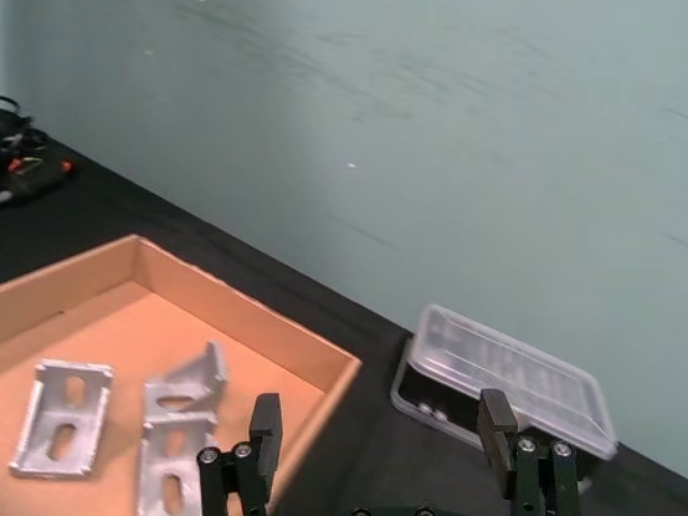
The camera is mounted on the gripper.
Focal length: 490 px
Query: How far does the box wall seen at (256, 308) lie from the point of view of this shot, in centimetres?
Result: about 36.0 centimetres
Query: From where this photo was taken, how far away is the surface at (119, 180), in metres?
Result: about 0.527 metres
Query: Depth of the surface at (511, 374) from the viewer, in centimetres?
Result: about 37.5 centimetres
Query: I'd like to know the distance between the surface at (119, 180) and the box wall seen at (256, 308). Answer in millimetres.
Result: about 274 millimetres
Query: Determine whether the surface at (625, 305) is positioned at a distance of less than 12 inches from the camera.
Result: no
